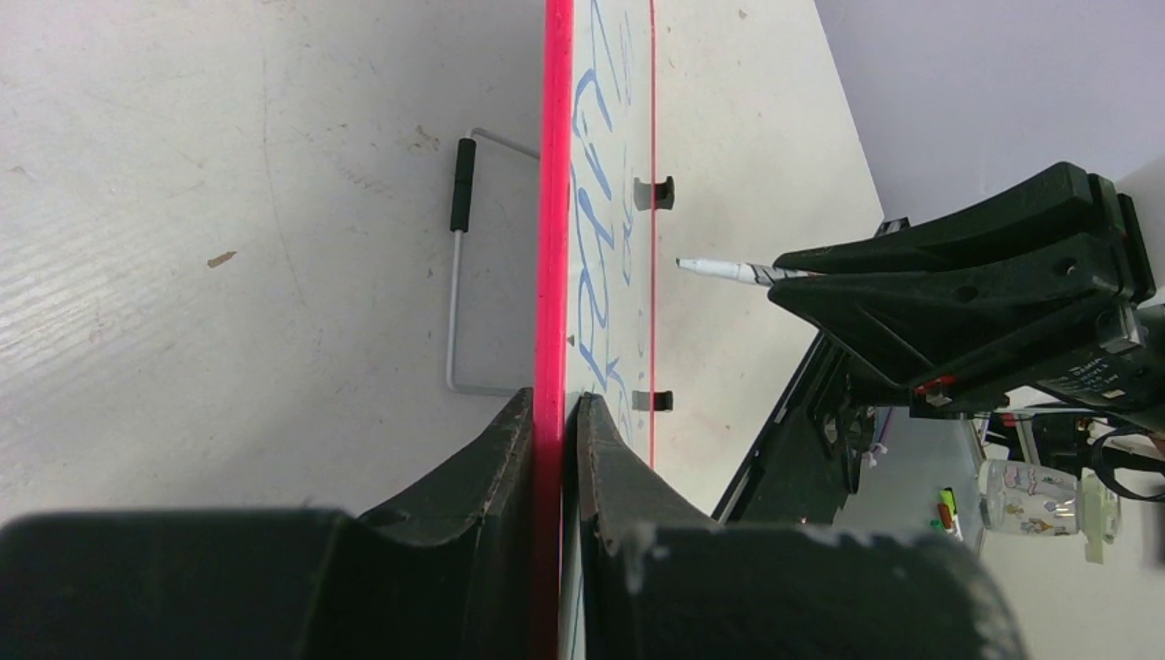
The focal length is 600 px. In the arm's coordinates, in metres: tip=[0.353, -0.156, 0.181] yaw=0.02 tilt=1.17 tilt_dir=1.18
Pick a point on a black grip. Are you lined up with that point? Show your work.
Black grip: at (467, 147)
Spot straight below the gripper: (315, 403)
Gap right in the image: about 0.076 m
Gap up in the image: about 0.148 m
Image right, in the arm's axes = (cos(yaw), sin(yaw)) = (cos(0.02), sin(0.02)) = (1.000, 0.020)
Image up, in the arm's axes = (-sin(yaw), cos(yaw)) = (-0.020, 1.000)
Move = gap right * image right + gap up * image up = 0.076 * (1.000, 0.020) + 0.148 * (-0.020, 1.000) = (0.073, 0.150) m
New position = tip + move = (0.353, -0.156) + (0.073, 0.150) = (0.426, -0.006) m
Distance to move = sqrt(0.073^2 + 0.150^2) = 0.167 m
Lined up (within 0.02 m)? 0.167 >= 0.02, so no
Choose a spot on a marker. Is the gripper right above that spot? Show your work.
Marker: at (738, 271)
Spot straight below the gripper: (315, 403)
Gap right in the image: about 0.144 m
Gap up in the image: about 0.064 m
Image right, in the arm's axes = (cos(yaw), sin(yaw)) = (cos(0.02), sin(0.02)) = (1.000, 0.020)
Image up, in the arm's axes = (-sin(yaw), cos(yaw)) = (-0.020, 1.000)
Move = gap right * image right + gap up * image up = 0.144 * (1.000, 0.020) + 0.064 * (-0.020, 1.000) = (0.143, 0.067) m
New position = tip + move = (0.353, -0.156) + (0.143, 0.067) = (0.496, -0.089) m
Distance to move = sqrt(0.143^2 + 0.067^2) = 0.158 m
Lined up (within 0.02 m)? 0.158 >= 0.02, so no
